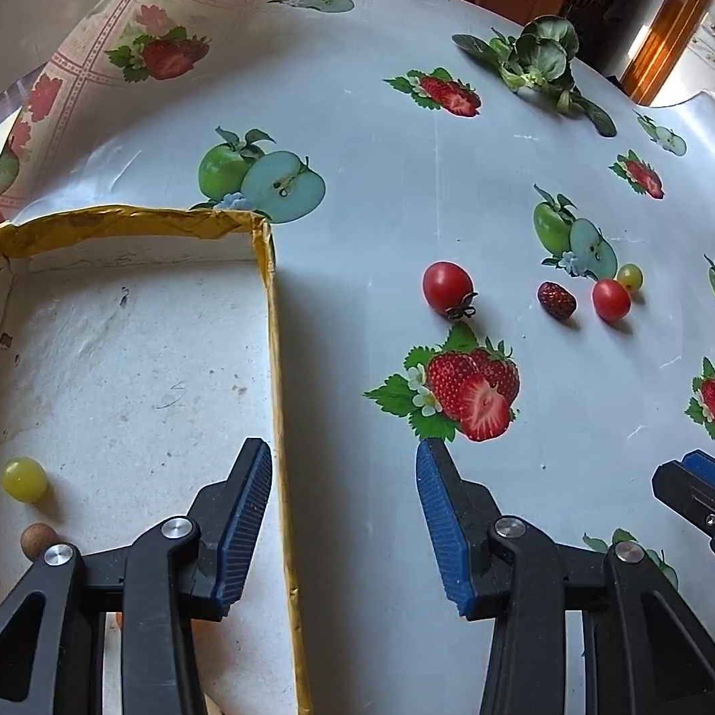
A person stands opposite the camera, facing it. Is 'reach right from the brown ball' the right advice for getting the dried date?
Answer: no
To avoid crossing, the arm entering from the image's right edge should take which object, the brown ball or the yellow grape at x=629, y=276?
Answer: the yellow grape
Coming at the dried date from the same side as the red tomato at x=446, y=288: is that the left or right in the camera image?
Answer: left
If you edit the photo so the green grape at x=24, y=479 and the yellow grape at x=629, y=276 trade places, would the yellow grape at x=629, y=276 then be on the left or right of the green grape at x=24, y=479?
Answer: left
